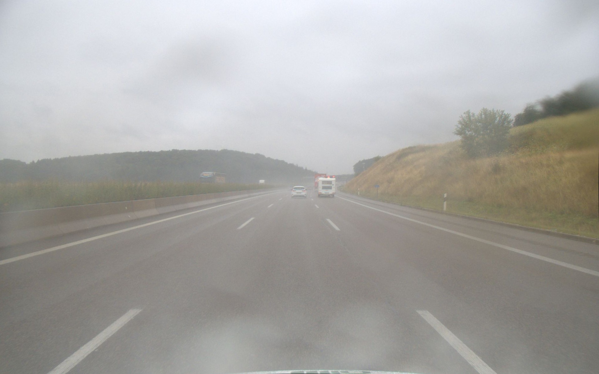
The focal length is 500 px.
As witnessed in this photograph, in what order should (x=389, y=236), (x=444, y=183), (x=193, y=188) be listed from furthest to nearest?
(x=444, y=183) → (x=193, y=188) → (x=389, y=236)

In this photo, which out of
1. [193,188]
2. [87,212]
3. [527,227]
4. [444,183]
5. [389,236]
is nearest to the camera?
[389,236]

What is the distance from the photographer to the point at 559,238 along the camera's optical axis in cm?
1491

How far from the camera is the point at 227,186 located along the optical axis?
52.8 m

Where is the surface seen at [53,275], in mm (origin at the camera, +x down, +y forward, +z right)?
(1462, 8381, -4169)

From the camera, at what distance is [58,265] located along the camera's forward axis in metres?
9.79

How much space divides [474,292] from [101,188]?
16383 millimetres

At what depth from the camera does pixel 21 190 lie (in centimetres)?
1439

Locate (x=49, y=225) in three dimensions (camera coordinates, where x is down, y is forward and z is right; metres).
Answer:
(1.11, 14.22, -7.19)

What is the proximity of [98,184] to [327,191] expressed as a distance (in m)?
47.2

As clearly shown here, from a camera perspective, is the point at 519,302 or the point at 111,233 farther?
the point at 111,233

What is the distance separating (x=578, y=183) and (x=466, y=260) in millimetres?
16661

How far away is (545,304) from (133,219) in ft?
57.6

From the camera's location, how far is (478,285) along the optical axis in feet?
25.7

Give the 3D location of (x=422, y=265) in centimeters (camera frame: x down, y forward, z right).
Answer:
(152, 985, 232)

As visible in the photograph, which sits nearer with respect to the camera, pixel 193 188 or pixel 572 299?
pixel 572 299

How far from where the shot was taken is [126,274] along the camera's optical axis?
8588 millimetres

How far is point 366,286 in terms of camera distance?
787 cm

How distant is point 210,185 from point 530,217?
88.5 ft

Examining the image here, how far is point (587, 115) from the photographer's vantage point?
163ft

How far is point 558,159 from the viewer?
30423 mm

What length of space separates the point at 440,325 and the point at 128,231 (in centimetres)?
1322

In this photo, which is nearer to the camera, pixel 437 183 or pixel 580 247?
pixel 580 247
